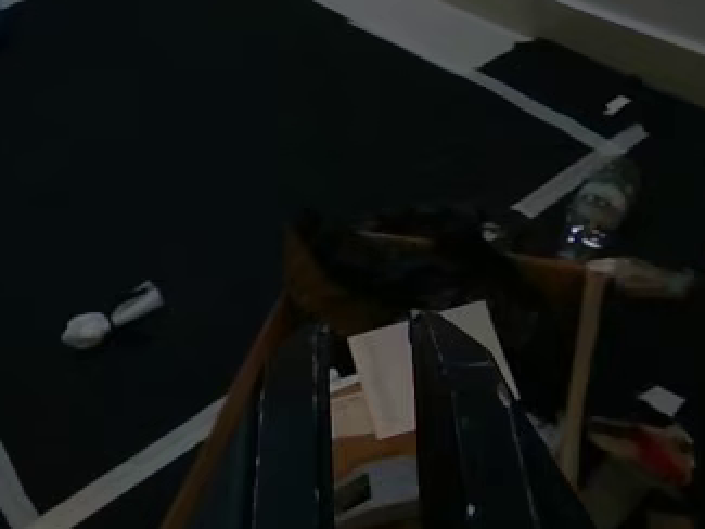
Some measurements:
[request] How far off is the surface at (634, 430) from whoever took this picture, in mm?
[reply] Depth: 792mm.
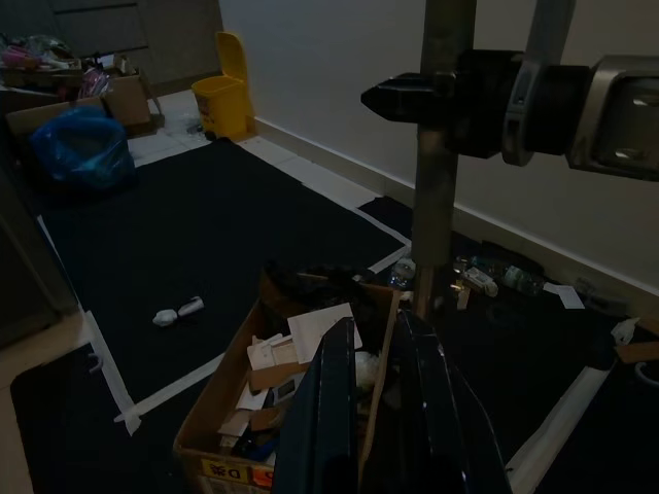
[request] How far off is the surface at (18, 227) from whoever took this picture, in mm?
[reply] Depth: 812mm.
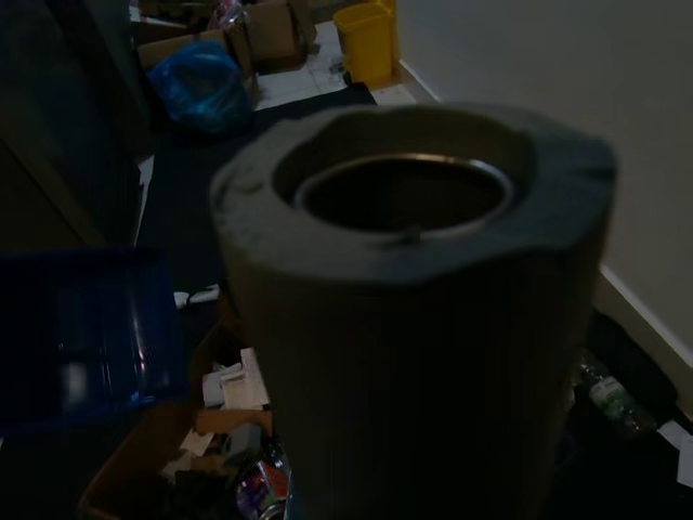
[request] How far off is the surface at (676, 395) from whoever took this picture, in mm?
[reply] Depth: 640mm.
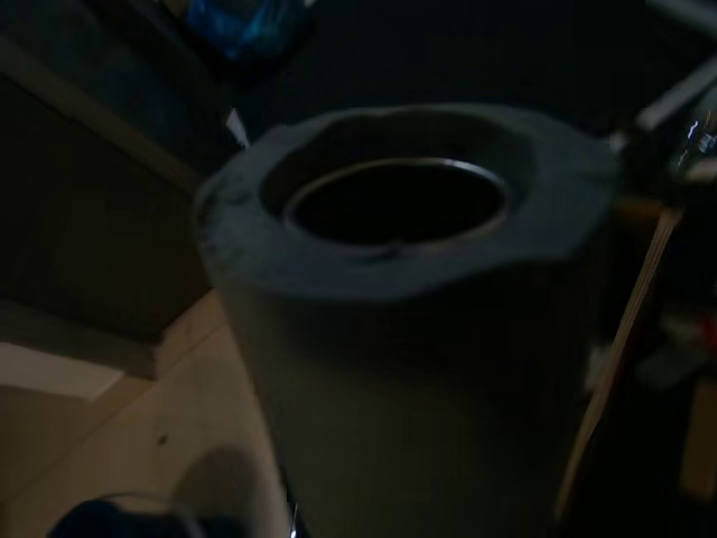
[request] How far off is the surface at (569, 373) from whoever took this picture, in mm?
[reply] Depth: 70mm.
